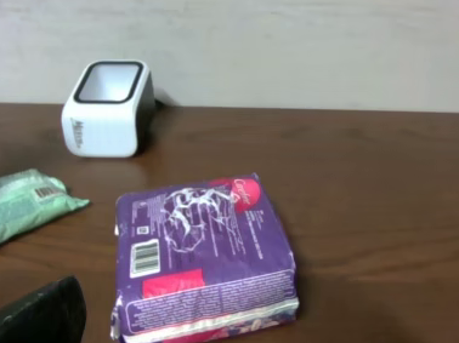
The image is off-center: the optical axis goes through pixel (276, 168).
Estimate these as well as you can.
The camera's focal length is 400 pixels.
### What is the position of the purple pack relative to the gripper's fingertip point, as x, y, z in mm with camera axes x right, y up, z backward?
[-43, -26, -145]

